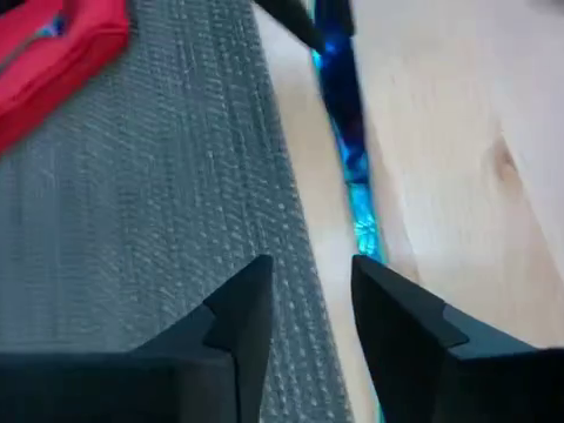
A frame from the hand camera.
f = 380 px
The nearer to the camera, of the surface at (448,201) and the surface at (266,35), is the surface at (448,201).
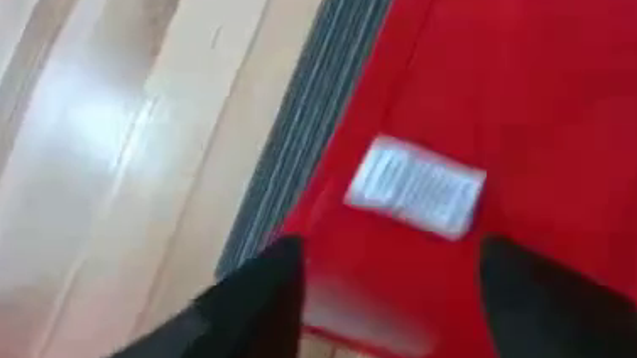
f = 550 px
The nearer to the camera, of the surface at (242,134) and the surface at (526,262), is the surface at (526,262).
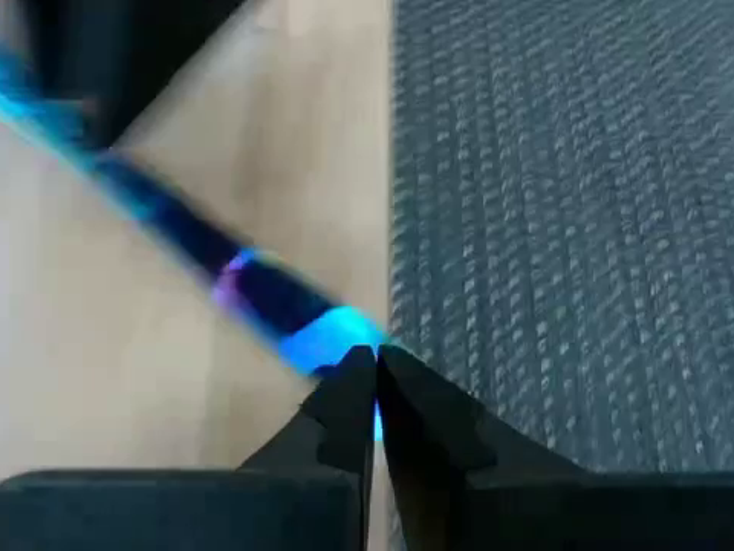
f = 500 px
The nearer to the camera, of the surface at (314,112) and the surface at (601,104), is the surface at (314,112).
